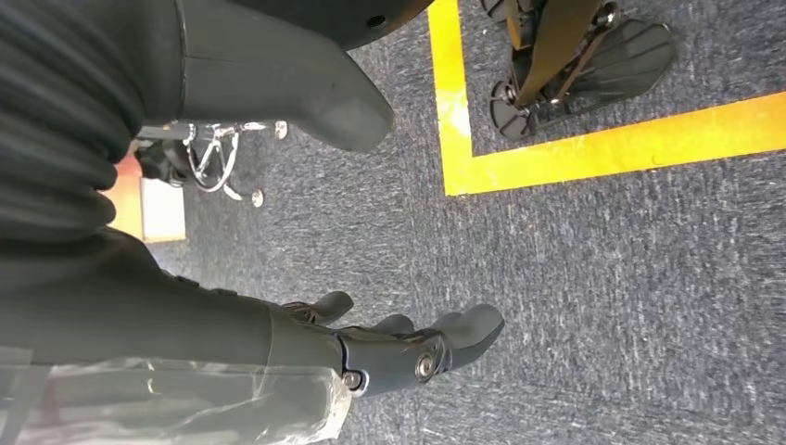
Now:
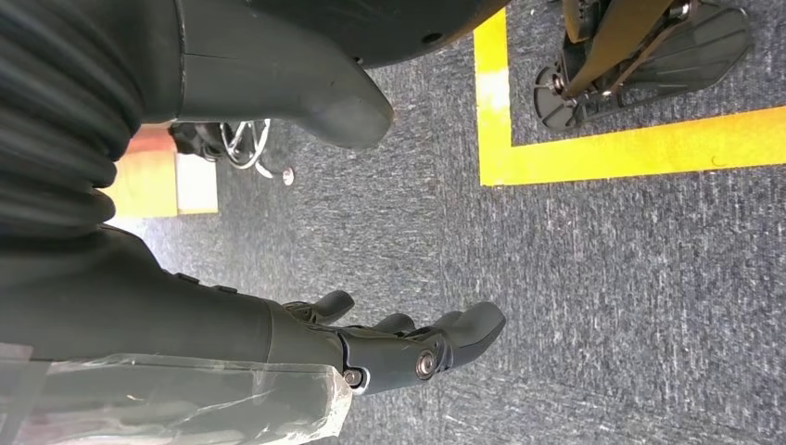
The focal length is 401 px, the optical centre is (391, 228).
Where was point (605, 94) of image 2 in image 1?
[553, 102]
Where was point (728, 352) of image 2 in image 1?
[681, 338]
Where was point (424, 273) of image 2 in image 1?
[395, 285]
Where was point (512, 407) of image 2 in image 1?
[487, 413]
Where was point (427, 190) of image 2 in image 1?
[395, 203]
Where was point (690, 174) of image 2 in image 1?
[635, 173]
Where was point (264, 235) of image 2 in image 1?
[234, 259]
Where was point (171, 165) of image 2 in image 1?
[137, 191]
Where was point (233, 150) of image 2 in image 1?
[200, 174]
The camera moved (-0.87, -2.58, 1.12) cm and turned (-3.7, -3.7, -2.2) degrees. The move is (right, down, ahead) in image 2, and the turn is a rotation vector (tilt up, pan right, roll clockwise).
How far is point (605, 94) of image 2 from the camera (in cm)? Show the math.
In image 1: (553, 102)
Lens distortion: small
Without the rotation = (553, 102) rotated by (3.7, 3.7, 2.2) degrees = (594, 76)
Shift in y = 76 - 94 = -18 px
Pixels from centre = 76 - 228 = -152 px
Depth = (focal length * move down - pixels from centre * move ahead) / shift = (401 * (-2.58) - (-152) * 1.12) / (-18) = (-1034.58 - (-170.24)) / (-18) = -864.34 / (-18) = 48.0 cm
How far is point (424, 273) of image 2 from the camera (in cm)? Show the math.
In image 1: (395, 285)
Lens distortion: small
Without the rotation = (395, 285) rotated by (3.7, 3.7, 2.2) degrees = (419, 260)
Shift in y = 260 - 273 = -13 px
Pixels from centre = 260 - 228 = 32 px
Depth = (focal length * move down - pixels from centre * move ahead) / shift = (401 * (-2.58) - 32 * 1.12) / (-13) = (-1034.58 - 35.84) / (-13) = -1070.42 / (-13) = 82.3 cm
